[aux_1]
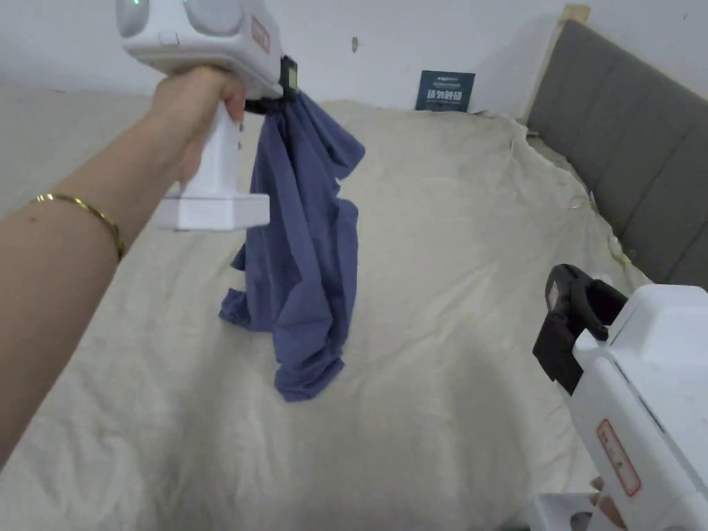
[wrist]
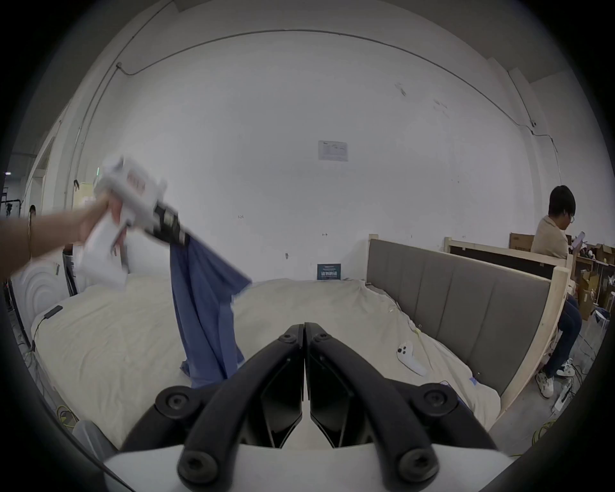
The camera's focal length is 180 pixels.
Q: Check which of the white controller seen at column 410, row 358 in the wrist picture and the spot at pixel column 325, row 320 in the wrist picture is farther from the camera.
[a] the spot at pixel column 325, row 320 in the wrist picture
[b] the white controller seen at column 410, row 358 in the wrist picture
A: a
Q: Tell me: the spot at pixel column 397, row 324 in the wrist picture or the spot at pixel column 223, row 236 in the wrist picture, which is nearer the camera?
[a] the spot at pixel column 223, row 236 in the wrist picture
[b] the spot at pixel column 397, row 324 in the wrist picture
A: b
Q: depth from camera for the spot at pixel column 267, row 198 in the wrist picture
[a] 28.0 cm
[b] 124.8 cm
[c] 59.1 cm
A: b
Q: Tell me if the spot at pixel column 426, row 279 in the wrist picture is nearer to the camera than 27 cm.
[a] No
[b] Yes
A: a
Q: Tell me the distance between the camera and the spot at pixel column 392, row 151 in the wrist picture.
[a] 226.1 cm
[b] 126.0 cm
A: b
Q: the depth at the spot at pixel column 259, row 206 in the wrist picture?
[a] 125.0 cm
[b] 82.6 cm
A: a
